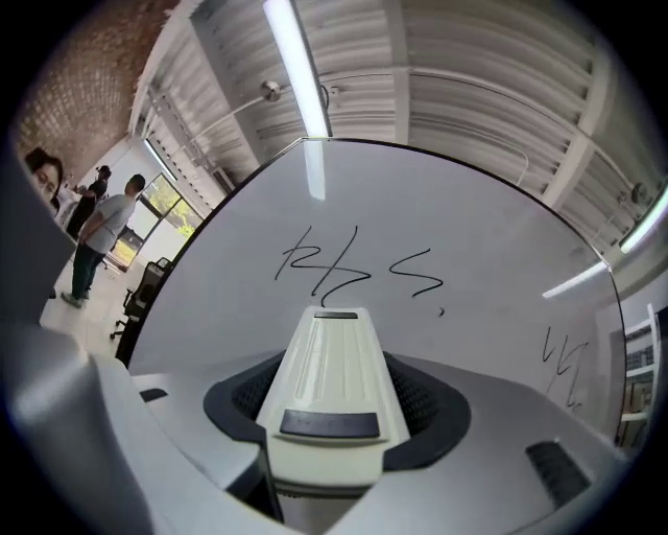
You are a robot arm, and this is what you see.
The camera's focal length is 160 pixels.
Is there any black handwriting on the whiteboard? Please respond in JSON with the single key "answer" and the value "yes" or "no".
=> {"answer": "yes"}
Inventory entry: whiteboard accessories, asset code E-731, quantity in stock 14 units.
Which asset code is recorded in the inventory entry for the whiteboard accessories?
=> E-731
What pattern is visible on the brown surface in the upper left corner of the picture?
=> A brickwork pattern
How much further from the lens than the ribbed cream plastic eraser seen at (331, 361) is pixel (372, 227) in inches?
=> 3.7 inches
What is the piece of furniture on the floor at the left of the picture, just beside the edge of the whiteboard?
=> It is a black office chair.
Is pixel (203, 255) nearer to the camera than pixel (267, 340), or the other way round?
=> pixel (267, 340)
